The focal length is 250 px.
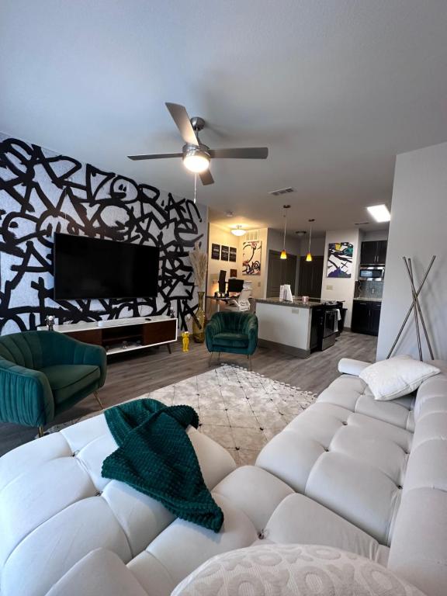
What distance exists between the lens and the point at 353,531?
873 mm

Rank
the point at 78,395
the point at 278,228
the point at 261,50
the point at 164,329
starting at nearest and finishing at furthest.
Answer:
the point at 261,50 → the point at 78,395 → the point at 164,329 → the point at 278,228

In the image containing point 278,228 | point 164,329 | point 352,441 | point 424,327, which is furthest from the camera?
point 278,228

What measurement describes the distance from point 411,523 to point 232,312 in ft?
11.1

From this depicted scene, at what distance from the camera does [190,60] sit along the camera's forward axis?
1.79 meters

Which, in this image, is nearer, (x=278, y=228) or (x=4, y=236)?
(x=4, y=236)

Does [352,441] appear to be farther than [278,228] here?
No

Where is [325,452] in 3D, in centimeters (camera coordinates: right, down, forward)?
(51, 77, 127)

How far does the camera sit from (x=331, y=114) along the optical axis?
2281 mm

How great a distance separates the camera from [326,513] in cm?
93

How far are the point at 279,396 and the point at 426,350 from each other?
1710 millimetres

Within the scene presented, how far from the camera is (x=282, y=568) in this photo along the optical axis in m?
0.52

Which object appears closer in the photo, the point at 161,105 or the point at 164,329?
the point at 161,105

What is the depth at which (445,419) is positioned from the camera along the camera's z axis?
1217 mm

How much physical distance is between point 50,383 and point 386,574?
2.24m

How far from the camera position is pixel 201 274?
5113 millimetres

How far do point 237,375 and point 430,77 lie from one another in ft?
10.8

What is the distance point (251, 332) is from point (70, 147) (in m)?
3.24

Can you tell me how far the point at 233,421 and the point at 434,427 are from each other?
1.50m

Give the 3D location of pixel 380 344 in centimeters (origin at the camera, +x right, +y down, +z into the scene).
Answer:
(192, 56, 311)

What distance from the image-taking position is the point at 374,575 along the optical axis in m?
0.50

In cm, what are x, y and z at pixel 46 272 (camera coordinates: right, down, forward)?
(-228, -33, 329)

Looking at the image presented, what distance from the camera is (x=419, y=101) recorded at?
207 cm
